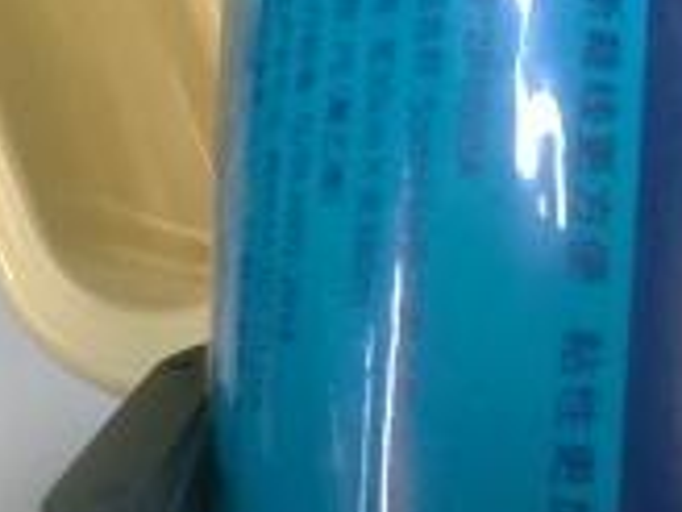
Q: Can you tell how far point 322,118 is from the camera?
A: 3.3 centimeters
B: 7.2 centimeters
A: B
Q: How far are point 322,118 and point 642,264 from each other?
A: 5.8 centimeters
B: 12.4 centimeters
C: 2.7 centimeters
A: C
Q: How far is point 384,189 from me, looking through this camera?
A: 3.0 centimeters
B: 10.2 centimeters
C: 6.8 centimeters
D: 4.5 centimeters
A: C
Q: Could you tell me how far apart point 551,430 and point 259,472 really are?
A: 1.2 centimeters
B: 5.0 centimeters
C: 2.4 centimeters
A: C
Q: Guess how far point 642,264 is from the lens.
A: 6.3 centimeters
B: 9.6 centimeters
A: A
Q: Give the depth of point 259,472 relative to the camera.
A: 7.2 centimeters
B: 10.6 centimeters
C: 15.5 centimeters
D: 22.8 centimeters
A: A
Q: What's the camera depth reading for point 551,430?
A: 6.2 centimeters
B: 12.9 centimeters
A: A
